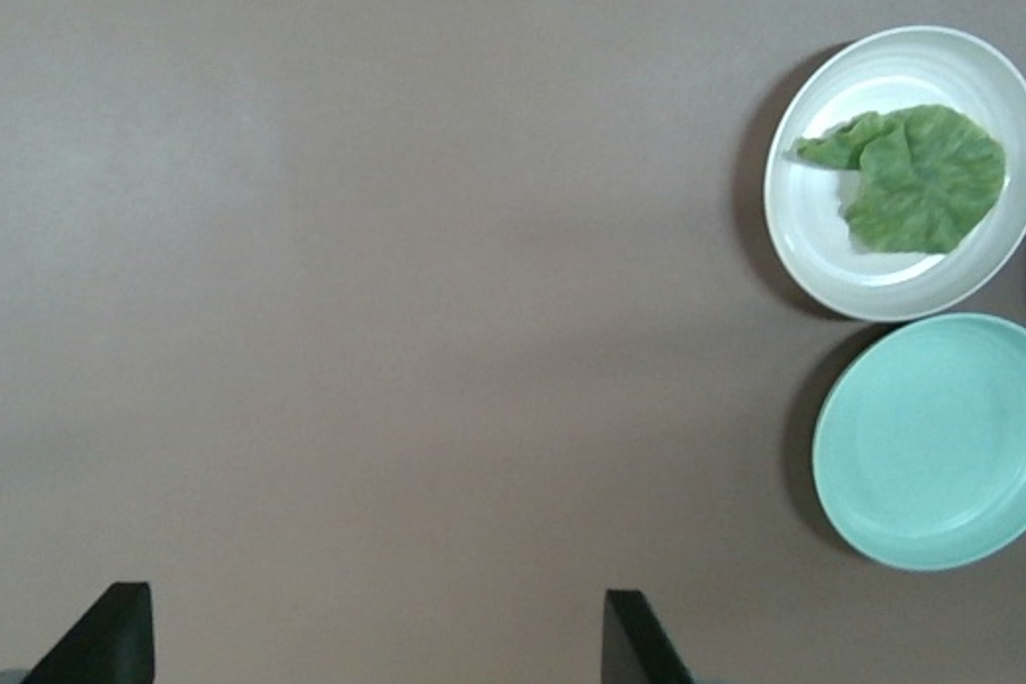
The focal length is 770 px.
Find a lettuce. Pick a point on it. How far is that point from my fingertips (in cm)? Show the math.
Where the fingertips would meet: pixel (379, 626), depth ≈ 16.4 cm
Lettuce: pixel (932, 169), depth ≈ 53.3 cm
Forward = object depth - fingertip depth = 53.3 - 16.4 = 36.9 cm
Right of the fingertips ≈ 36.5 cm
Down from the fingertips ≈ -18.0 cm
Distance = √(forward² + right² + down²) = √(36.9² + 36.5² + (-18.0)²) = 54.9 cm
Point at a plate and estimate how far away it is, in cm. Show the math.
Pixel: (910, 66)
Opposite edges: (797, 281), (1012, 65)
Span in pixels = √((1012 - 797)² + (281 - 65)²) = 305 px
True span ≈ 19.7 cm
Distance = focal length · true span / span in pixels = 770 · 19.7 / 305 = 49.7 cm
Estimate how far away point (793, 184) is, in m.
0.538
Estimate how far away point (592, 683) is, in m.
0.612
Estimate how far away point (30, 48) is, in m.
0.503
